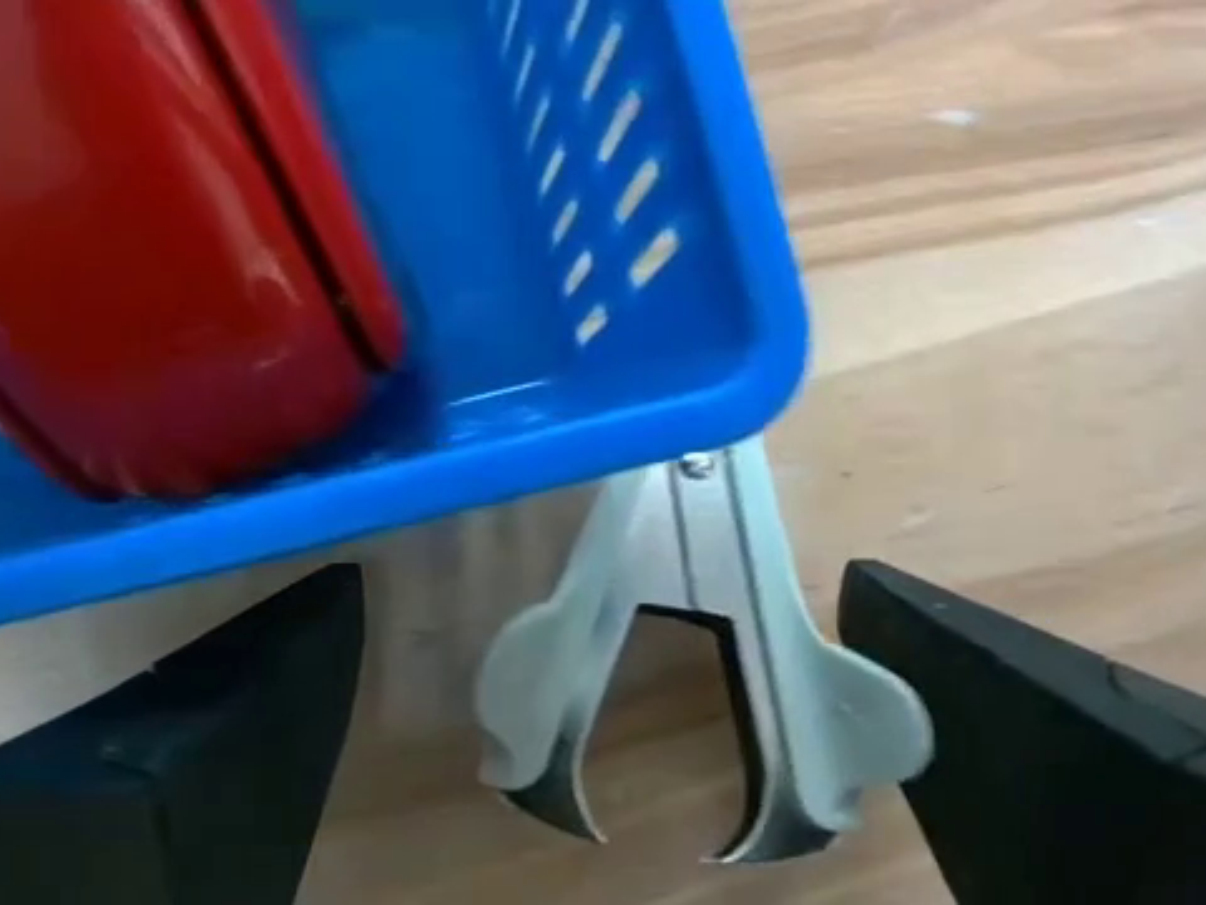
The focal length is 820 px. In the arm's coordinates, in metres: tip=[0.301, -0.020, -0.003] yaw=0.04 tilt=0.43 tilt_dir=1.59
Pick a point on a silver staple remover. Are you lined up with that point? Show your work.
Silver staple remover: at (792, 674)
Where the gripper would land: (619, 588)
Gap right in the image ≈ 0.022 m
Gap up in the image ≈ -0.010 m
Image right, in the arm's axes = (cos(yaw), sin(yaw)) = (cos(0.04), sin(0.04)) = (0.999, 0.040)
Image up, in the arm's axes = (-sin(yaw), cos(yaw)) = (-0.040, 0.999)
Move = gap right × image right + gap up × image up = 0.022 × (0.999, 0.040) + (-0.010) × (-0.040, 0.999) = (0.022, -0.009) m
Target = tip + move = (0.301, -0.020) + (0.022, -0.009) = (0.323, -0.029) m
Distance to move = √(0.022² + (-0.009)²) = 0.024 m
Lined up (within 0.02 m)? 0.024 ≥ 0.02, so no
